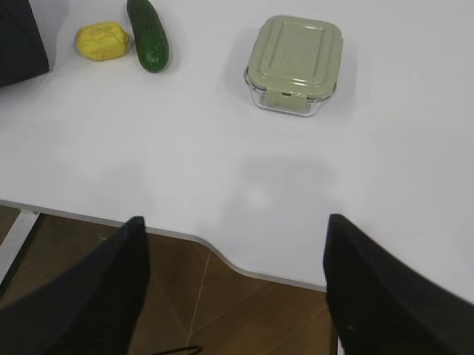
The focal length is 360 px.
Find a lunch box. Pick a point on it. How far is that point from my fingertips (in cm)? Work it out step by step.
Where the fingertips would meet: pixel (235, 240), depth ≈ 12.1 cm
Lunch box: pixel (295, 62), depth ≈ 42.2 cm
Forward = object depth − fingertip depth = 42.2 − 12.1 = 30.1 cm
Right of the fingertips ≈ 6.8 cm
Down from the fingertips ≈ -14.3 cm
Distance = √(forward² + right² + down²) = √(30.1² + 6.8² + (-14.3)²) = 34.0 cm
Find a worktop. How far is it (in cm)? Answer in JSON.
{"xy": [222, 148], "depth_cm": 42.3}
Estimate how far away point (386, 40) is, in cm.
54.1
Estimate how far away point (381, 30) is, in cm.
55.5
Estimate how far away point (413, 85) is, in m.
0.49
